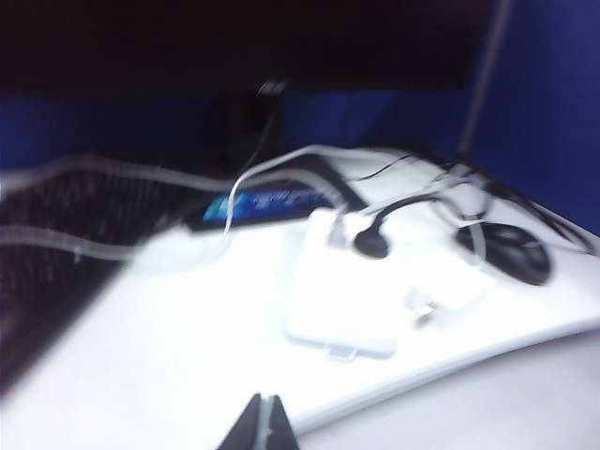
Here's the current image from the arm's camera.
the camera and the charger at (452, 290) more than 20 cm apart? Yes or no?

Yes.

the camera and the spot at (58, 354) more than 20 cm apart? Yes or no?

Yes.

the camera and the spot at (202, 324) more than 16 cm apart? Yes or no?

Yes.

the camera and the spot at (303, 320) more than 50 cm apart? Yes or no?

No.

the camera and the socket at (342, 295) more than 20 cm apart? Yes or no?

Yes.

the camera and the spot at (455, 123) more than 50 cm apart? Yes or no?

Yes.

